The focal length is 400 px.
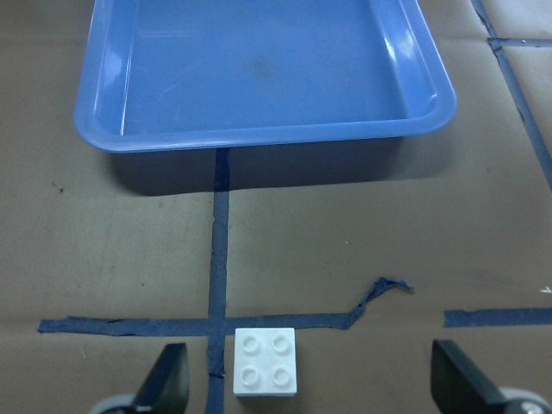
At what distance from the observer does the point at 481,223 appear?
271 mm

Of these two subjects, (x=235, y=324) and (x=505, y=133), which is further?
(x=505, y=133)

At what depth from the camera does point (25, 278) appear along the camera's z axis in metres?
0.245

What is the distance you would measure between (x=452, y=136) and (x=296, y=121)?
0.120 m

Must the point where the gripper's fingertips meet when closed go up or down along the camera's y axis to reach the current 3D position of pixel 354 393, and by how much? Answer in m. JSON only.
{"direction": "down", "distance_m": 0.045}

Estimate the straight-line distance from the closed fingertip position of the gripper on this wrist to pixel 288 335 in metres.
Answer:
0.054

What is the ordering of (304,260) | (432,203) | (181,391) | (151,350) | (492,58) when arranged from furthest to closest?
1. (492,58)
2. (432,203)
3. (304,260)
4. (151,350)
5. (181,391)

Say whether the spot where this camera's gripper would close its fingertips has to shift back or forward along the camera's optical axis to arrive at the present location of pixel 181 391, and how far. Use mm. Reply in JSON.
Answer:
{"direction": "back", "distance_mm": 22}

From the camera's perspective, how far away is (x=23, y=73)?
32.6 centimetres

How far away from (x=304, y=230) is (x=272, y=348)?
8.4 centimetres

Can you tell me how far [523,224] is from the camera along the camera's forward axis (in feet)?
0.892

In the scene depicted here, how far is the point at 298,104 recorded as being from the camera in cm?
31.5

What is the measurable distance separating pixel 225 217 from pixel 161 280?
0.057 m

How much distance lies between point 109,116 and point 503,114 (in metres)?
0.302

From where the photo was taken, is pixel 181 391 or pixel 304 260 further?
pixel 304 260

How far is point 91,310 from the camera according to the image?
23.7 centimetres

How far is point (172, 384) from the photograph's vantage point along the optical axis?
12.7cm

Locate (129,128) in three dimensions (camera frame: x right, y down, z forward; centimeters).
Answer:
(-11.1, -5.8, 30.0)

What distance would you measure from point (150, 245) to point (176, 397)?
0.140 meters

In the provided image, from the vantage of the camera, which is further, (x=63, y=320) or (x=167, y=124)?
(x=167, y=124)

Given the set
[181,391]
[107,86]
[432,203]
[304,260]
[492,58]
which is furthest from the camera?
[492,58]

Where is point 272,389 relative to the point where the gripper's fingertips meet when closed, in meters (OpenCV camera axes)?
(-0.015, 0.033, 0.039)

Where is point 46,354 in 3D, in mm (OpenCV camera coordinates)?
(-130, 83, 224)

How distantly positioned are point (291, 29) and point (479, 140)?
18.4cm

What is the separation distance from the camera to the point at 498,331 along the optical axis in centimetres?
23.7

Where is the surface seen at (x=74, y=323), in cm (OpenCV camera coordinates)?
(-11.8, 6.8, 23.3)

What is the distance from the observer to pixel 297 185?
0.922 ft
